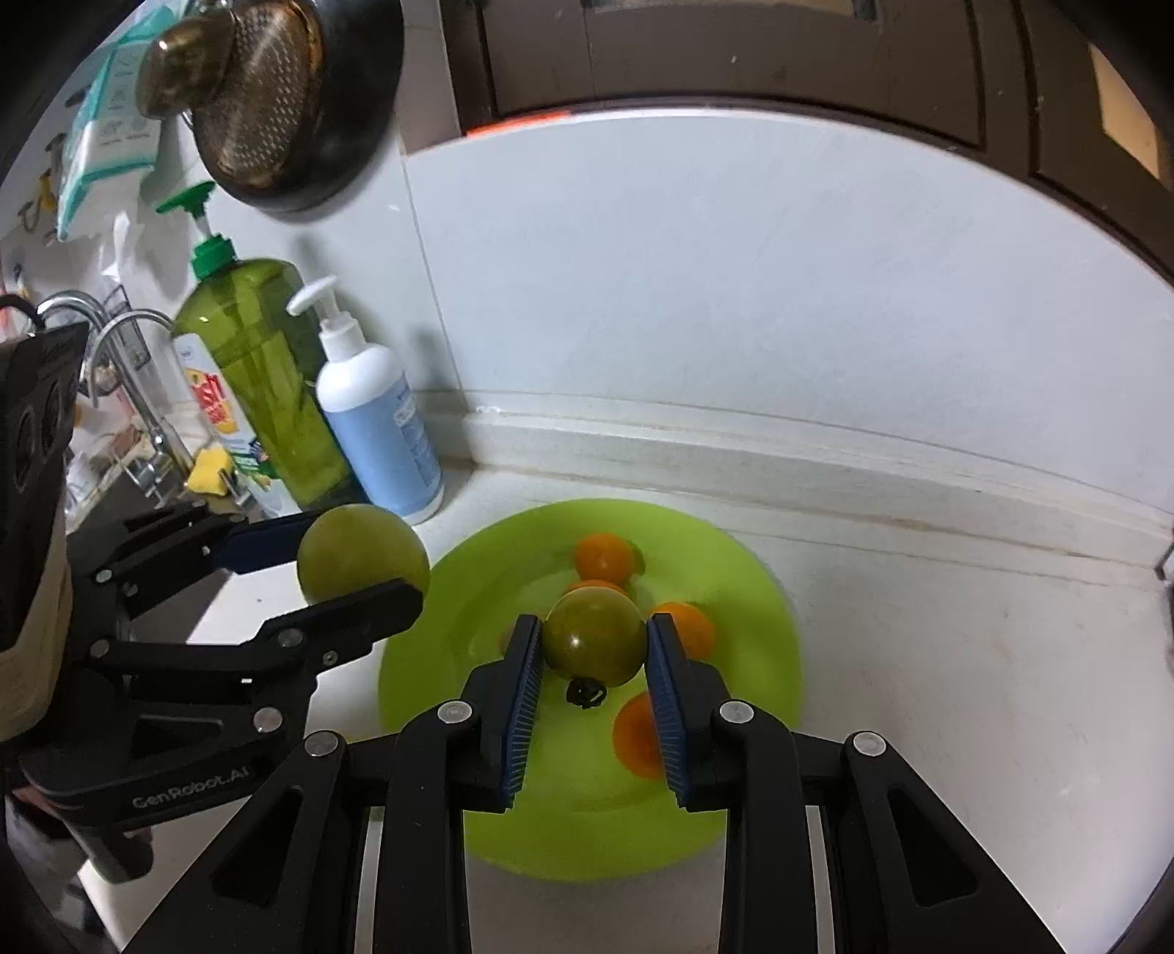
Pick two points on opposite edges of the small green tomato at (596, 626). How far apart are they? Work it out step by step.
True size ≈ 2.4 cm
Opposite edges: (584, 679), (606, 586)
Size in pixels = √((606 − 584)² + (679 − 586)²) = 96 px
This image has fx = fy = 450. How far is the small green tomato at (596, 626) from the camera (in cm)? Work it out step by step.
Depth = focal length × true size ÷ size in pixels = 450 × 2.4 ÷ 96 = 11.2 cm
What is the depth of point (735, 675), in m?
0.206
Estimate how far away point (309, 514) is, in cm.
15.1
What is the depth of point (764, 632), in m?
0.216
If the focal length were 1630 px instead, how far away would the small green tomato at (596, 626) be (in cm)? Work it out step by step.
Depth = focal length × true size ÷ size in pixels = 1630 × 2.4 ÷ 96 = 40.8 cm
